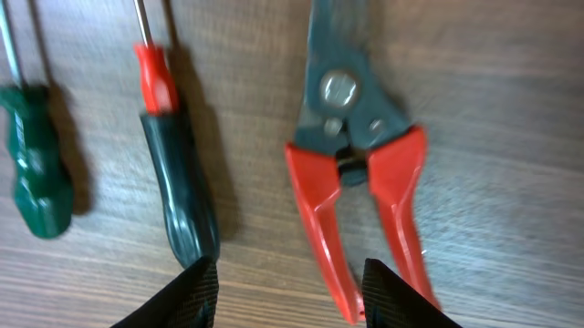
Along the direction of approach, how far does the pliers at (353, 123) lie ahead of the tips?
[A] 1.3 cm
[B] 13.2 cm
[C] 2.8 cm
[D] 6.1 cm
C
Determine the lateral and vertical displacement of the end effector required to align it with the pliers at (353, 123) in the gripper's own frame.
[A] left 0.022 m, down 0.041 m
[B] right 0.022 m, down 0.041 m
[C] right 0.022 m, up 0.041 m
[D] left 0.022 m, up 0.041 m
C
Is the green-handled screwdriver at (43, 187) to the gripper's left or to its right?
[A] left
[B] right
A
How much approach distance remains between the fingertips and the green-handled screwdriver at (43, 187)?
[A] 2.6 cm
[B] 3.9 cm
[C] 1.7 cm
B
